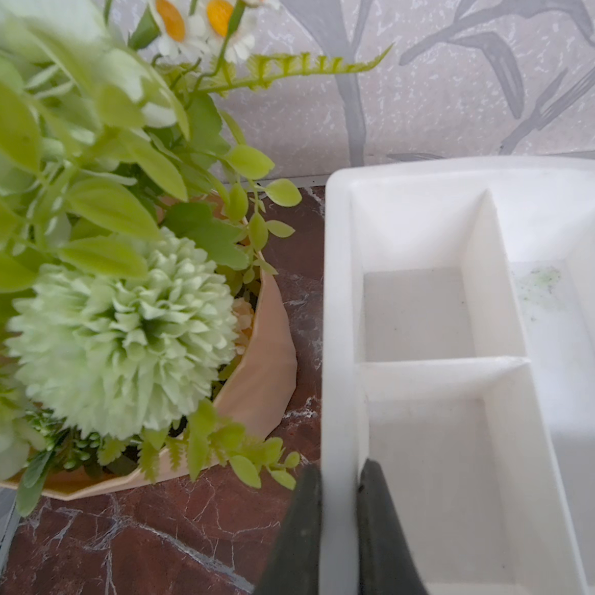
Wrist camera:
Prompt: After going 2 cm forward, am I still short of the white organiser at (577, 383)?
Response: Yes.

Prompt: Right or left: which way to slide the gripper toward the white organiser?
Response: right

